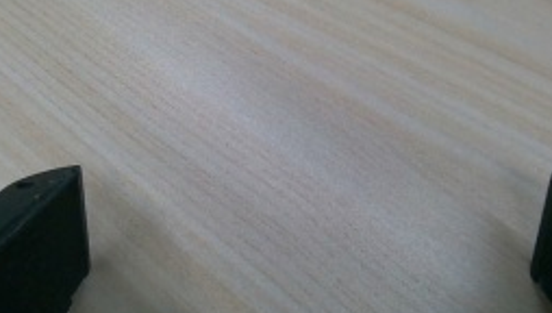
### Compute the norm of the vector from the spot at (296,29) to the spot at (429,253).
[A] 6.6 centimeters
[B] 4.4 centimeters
[A]

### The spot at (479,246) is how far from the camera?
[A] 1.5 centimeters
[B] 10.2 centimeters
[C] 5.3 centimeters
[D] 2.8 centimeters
[B]

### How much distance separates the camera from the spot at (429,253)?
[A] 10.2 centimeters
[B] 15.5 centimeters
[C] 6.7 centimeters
[A]

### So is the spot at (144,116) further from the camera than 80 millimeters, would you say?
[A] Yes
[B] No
[A]

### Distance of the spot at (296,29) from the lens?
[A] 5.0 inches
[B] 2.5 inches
[A]

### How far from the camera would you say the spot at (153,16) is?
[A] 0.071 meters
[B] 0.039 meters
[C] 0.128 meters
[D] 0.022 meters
[C]

